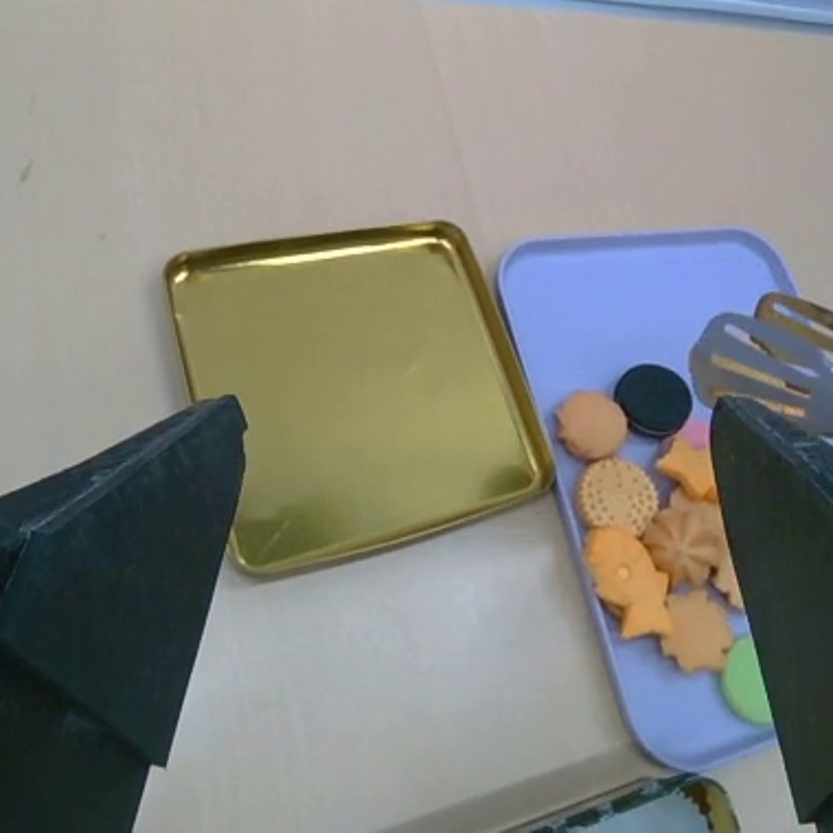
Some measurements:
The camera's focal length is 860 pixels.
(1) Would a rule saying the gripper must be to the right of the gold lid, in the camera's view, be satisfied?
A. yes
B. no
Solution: A. yes
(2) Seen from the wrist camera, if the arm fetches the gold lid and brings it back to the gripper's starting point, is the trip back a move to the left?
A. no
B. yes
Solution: A. no
